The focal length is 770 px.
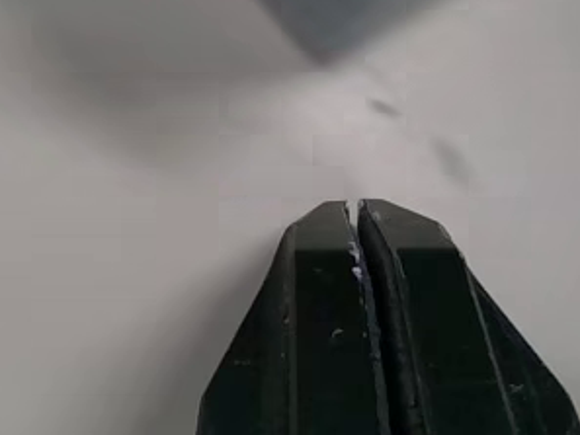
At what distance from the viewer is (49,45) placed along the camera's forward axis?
0.10 metres

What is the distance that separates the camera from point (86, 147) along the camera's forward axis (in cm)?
9.7

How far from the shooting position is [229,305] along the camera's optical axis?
9.5 cm

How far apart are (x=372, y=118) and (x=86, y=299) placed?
0.05m

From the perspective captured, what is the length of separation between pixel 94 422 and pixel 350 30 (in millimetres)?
63

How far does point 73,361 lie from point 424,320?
0.138 ft

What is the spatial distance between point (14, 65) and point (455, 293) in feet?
0.21

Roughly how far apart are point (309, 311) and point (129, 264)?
1.25 inches

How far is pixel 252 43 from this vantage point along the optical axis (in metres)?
0.11

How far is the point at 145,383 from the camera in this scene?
8.9cm

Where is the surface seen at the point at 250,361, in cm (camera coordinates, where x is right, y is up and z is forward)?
(-0.3, -1.3, 6.9)

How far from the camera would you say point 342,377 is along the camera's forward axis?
0.211ft

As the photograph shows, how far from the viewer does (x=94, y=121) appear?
0.324 ft

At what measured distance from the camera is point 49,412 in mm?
86

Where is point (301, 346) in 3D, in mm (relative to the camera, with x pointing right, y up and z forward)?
(1, -11, 67)

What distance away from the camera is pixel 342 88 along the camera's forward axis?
0.11 metres

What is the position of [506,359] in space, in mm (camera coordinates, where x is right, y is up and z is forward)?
(19, -12, 68)
